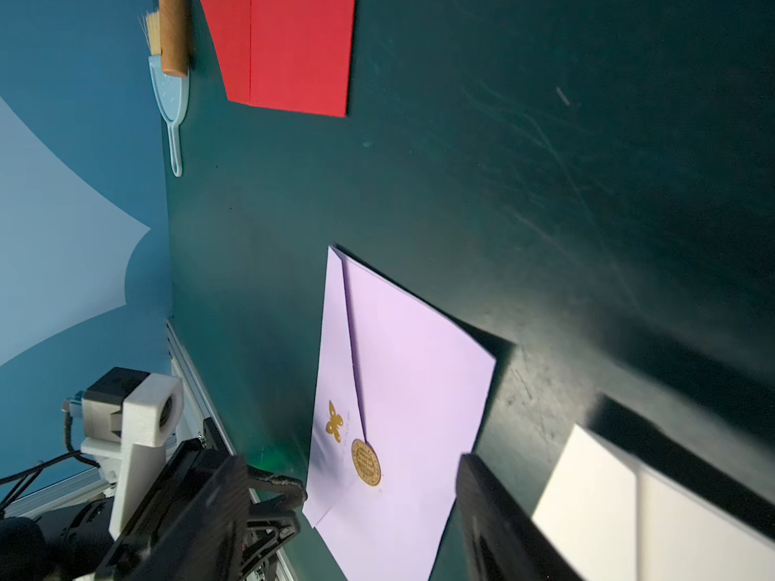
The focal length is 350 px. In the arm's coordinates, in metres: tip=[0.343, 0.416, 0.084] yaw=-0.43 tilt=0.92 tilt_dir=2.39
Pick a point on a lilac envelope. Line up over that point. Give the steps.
Lilac envelope: pixel (413, 392)
Going straight down, the gripper lands at: (484, 393)
Offset right in the image ≈ -0.035 m
Offset up in the image ≈ -0.016 m
Image right, in the arm's axes = (cos(yaw), sin(yaw)) = (cos(-0.43), sin(-0.43)) = (0.909, -0.417)
Image up, in the arm's axes = (-sin(yaw), cos(yaw)) = (0.417, 0.909)
Move = offset right * image right + offset up * image up = -0.035 * (0.909, -0.417) + (-0.016) * (0.417, 0.909) = (-0.038, 0.000) m
Target = tip + move = (0.343, 0.416) + (-0.038, 0.000) = (0.305, 0.416) m
Distance to move = sqrt((-0.038)^2 + 0.000^2) = 0.038 m
Lined up already (within 0.02 m)? 0.038 >= 0.02, so no
